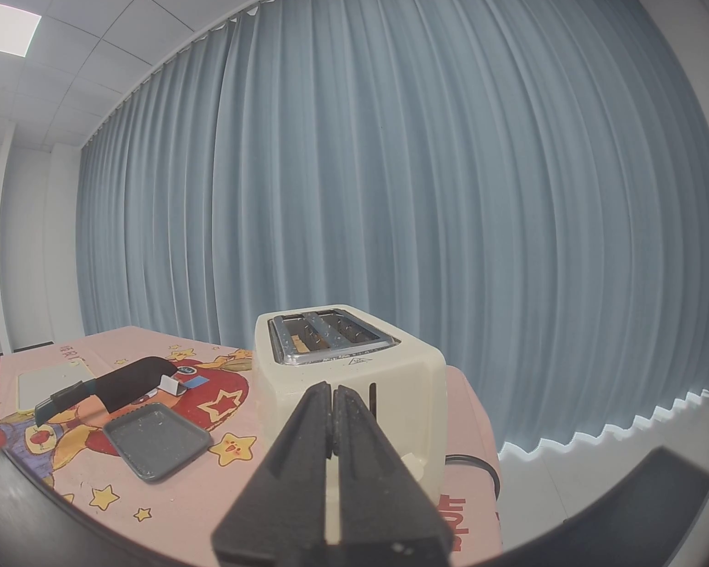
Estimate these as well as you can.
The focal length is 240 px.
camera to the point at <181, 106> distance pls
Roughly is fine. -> About 114 centimeters
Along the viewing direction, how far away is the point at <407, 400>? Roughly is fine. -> About 14 centimeters
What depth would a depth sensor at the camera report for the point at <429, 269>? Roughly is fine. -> About 94 centimeters
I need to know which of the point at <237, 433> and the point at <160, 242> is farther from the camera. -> The point at <160, 242>
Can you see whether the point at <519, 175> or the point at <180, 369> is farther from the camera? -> The point at <519, 175>
